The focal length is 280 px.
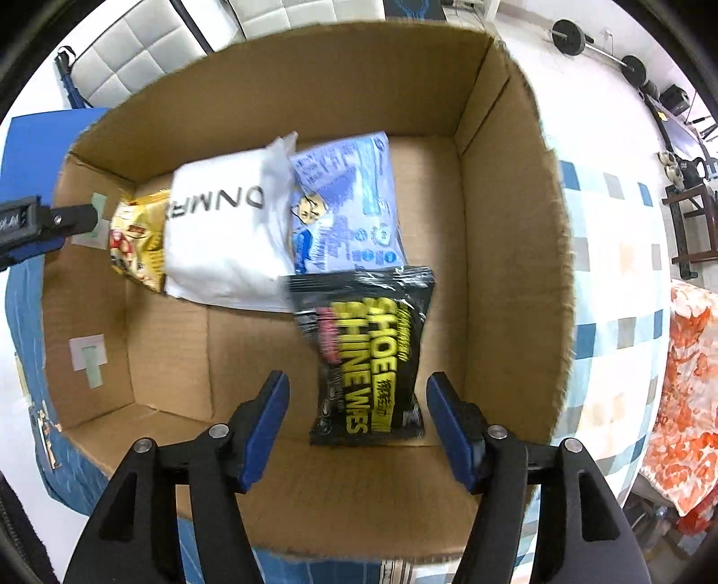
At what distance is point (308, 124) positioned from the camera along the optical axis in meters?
0.17

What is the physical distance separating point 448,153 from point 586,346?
0.19 m

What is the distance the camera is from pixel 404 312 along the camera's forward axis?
0.15 meters

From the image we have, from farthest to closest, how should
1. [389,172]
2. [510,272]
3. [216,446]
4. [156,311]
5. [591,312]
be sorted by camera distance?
[156,311] → [591,312] → [389,172] → [510,272] → [216,446]

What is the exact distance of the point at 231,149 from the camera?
0.19 meters

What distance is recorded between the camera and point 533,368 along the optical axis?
0.320 ft

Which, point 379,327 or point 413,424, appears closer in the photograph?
point 379,327

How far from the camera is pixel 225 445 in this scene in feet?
0.22

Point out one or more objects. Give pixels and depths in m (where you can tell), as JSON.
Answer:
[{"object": "orange patterned cloth", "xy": [687, 387]}, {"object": "open cardboard box", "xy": [507, 234], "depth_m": 0.121}, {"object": "blue wipes pack", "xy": [346, 202], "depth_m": 0.145}, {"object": "yellow snack bag", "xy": [135, 243], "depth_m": 0.165}, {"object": "checked cloth", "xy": [619, 315]}]

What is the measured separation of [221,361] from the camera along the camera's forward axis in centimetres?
20.0

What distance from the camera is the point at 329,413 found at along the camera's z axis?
17.5 centimetres

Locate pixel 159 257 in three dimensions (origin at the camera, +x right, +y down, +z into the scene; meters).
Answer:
(-0.171, -0.041, 0.194)

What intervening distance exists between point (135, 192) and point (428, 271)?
29.9cm

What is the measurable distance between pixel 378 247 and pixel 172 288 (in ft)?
0.53

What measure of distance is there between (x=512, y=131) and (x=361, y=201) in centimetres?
8.8

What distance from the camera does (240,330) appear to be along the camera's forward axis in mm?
198

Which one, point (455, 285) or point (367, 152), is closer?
point (367, 152)

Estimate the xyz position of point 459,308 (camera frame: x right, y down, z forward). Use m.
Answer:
(0.070, 0.003, 0.181)
